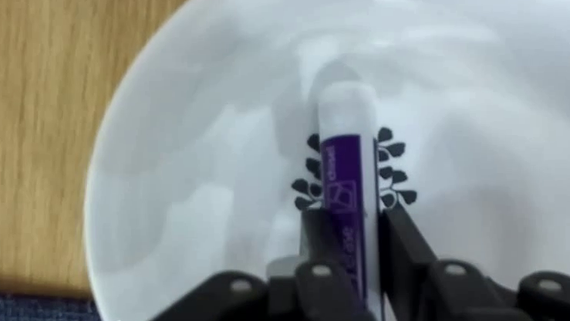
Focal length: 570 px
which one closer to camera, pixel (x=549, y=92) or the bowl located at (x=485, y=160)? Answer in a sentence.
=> Checking pixel (x=549, y=92) against the bowl located at (x=485, y=160), the one with less depth is pixel (x=549, y=92).
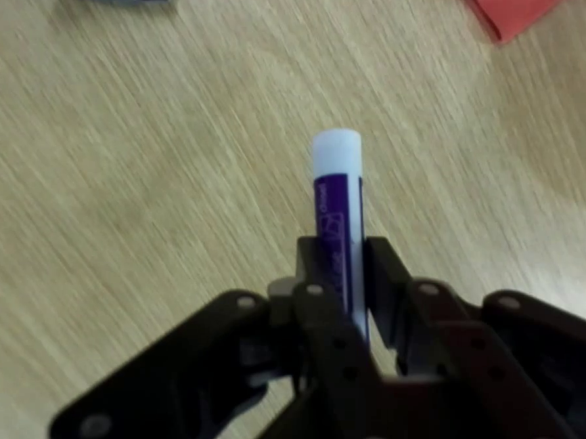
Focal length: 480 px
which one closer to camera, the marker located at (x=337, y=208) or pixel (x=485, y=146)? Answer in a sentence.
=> Checking the marker located at (x=337, y=208) against pixel (x=485, y=146), the one with less depth is the marker located at (x=337, y=208).
